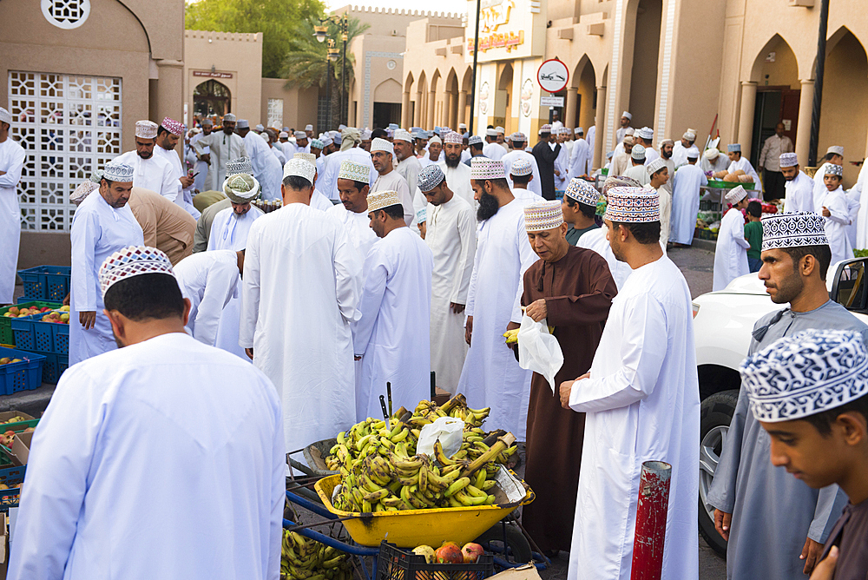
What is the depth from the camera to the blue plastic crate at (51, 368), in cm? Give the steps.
Opposite edges: (52, 352), (52, 384)
Physical span across the view: about 27.4 cm
Span in pixels = 384 - 352 = 32 px
Focal length: about 830 px
Distance from the camera = focal length * physical span / span in pixels = 830 * 27.4 / 32 = 710.7 cm
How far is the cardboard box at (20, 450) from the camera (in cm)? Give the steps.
Opposite edges: (26, 431), (20, 464)
Physical span across the view: about 18.0 cm
Span in pixels = sqrt((26 - 20)^2 + (464 - 431)^2) = 34 px
Distance from the camera = focal length * physical span / span in pixels = 830 * 18.0 / 34 = 439.4 cm
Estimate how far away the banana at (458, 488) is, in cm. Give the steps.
Opposite edges: (443, 494), (469, 478)
Physical span across the view: about 13.4 cm
Span in pixels = sqrt((469 - 443)^2 + (494 - 478)^2) = 31 px
Distance from the camera = focal length * physical span / span in pixels = 830 * 13.4 / 31 = 358.8 cm
